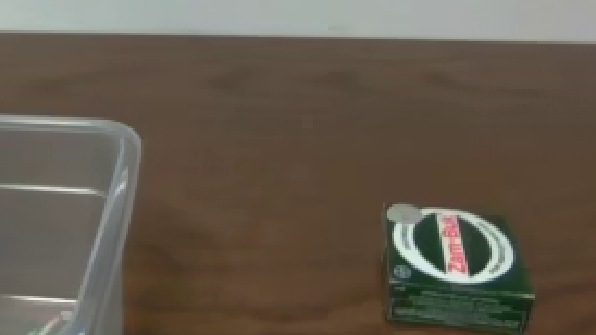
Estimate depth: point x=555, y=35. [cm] 63.2 centimeters
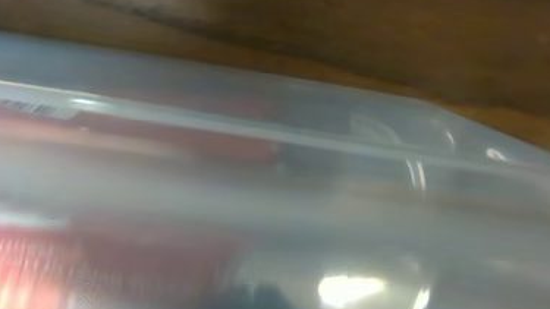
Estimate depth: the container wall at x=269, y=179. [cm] 11.7 centimeters
